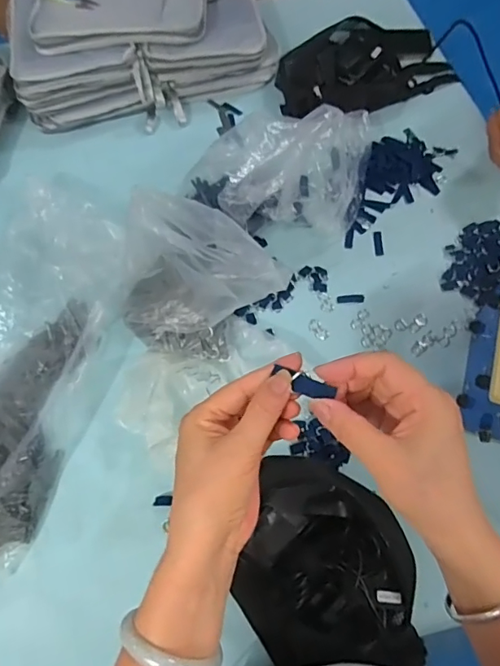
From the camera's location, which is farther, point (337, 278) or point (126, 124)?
point (126, 124)

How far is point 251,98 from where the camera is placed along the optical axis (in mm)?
921

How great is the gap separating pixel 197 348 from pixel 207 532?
39.9cm

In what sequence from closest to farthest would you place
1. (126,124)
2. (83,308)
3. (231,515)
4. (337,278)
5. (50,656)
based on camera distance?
(231,515)
(50,656)
(83,308)
(337,278)
(126,124)

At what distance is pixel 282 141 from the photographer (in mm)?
748

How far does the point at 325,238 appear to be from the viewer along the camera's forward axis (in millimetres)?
784

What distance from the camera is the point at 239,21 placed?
904 millimetres

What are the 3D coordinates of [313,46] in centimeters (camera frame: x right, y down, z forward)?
(10.9, -49.4, 84.4)

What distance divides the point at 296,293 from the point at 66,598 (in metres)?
0.51

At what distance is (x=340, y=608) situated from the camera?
0.49m

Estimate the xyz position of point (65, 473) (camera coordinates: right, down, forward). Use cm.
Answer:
(-24.1, 18.4, 64.1)

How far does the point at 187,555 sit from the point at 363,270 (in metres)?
0.57

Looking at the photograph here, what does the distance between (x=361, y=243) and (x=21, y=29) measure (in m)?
0.70

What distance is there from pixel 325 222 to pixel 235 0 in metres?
0.47

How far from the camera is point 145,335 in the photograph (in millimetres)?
689

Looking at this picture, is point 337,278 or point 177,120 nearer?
point 337,278

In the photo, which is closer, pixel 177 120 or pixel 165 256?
pixel 165 256

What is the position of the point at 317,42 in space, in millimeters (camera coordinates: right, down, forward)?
(117, -497, 840)

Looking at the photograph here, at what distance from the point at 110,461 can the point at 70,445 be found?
64 mm

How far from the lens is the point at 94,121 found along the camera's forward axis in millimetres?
879

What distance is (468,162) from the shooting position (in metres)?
0.83

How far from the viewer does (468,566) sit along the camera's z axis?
0.950ft

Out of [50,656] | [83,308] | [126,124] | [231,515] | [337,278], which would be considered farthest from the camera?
[126,124]
